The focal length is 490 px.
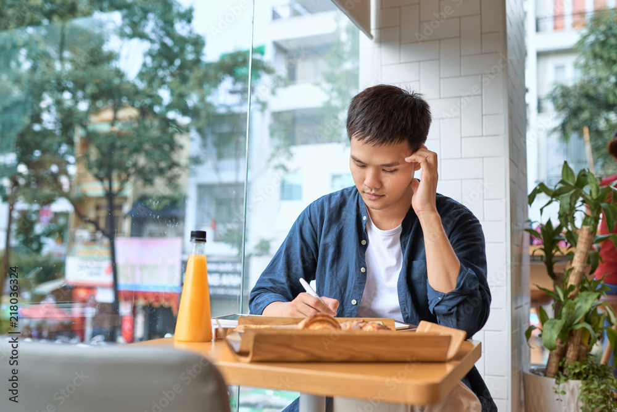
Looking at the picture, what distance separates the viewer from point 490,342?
2.65 m

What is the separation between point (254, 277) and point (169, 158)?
1566 millimetres

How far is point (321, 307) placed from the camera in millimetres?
1127

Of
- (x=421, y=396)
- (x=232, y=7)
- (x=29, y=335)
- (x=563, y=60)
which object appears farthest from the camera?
(x=563, y=60)

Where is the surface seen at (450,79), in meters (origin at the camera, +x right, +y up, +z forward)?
(0.83, 0.74, 2.87)

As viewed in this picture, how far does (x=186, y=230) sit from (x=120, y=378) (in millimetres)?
3026

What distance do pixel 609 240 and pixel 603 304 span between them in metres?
0.68

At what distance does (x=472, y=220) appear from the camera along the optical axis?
1.51m

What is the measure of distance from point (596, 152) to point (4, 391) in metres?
7.86

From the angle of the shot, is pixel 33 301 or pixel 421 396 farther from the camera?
pixel 33 301

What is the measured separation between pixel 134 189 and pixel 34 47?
47.2 inches

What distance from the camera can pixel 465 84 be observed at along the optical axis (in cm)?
282

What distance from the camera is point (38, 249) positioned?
2756 mm

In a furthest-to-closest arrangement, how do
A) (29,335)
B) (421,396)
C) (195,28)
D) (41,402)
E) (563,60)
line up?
(563,60)
(195,28)
(29,335)
(421,396)
(41,402)

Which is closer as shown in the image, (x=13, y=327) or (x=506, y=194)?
(x=13, y=327)

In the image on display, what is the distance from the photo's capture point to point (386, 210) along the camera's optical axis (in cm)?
159

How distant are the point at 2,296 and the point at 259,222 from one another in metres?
1.88

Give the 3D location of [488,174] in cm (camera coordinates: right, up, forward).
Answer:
(100, 17, 272)

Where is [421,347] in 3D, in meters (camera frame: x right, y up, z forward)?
(0.18, -0.22, 0.77)

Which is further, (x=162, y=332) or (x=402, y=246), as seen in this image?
(x=162, y=332)

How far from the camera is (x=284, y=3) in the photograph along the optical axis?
3.45m

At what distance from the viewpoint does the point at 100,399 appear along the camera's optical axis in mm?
493

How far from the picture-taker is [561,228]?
287cm
